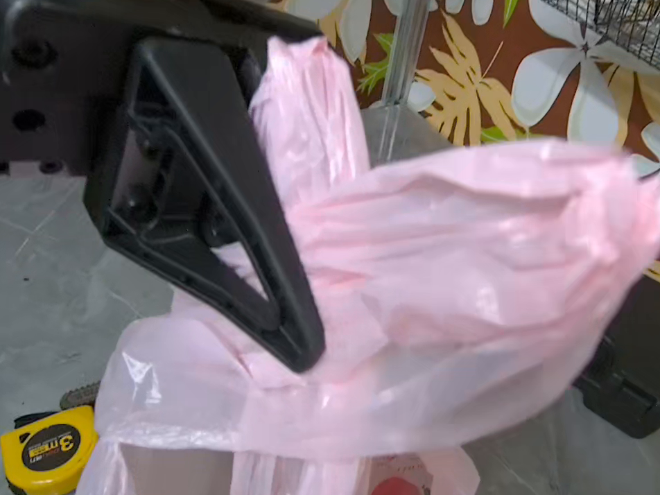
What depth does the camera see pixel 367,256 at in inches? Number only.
4.5
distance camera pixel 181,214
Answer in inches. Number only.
5.9
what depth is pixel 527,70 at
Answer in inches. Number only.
26.4
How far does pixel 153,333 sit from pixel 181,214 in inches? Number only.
1.4
